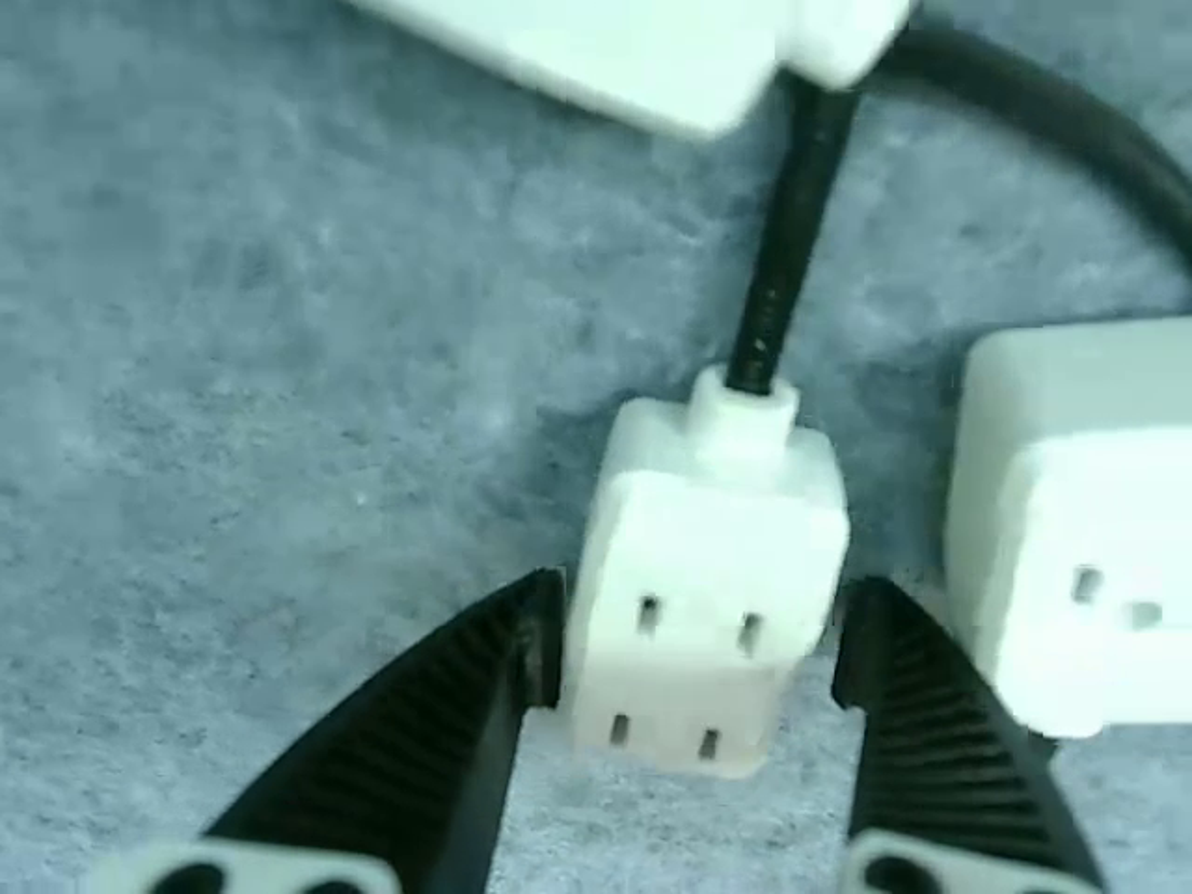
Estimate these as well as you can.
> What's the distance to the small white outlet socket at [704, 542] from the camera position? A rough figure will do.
It's roughly 0.11 m from the lens.
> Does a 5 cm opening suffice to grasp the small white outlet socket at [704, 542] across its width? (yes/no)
yes
